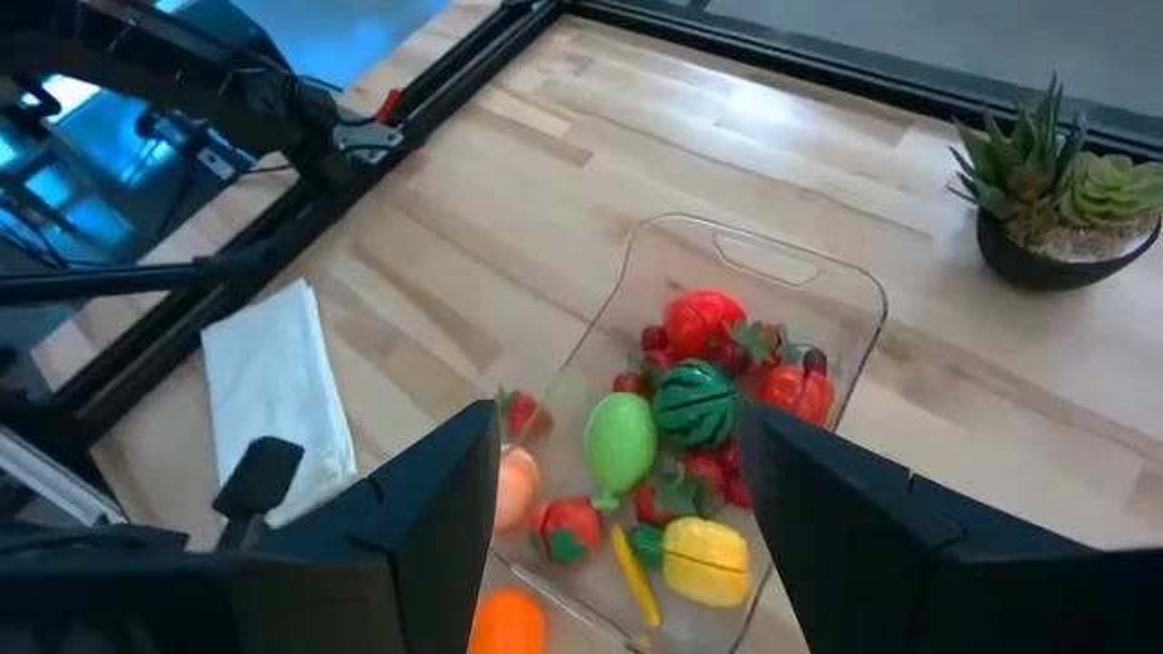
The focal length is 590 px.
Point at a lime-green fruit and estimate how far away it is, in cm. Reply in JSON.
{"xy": [620, 438], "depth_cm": 40.2}
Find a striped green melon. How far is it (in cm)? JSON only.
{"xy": [693, 400], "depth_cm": 39.2}
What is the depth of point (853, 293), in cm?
47.0
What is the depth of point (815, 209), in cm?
52.0
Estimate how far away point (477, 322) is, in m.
0.54
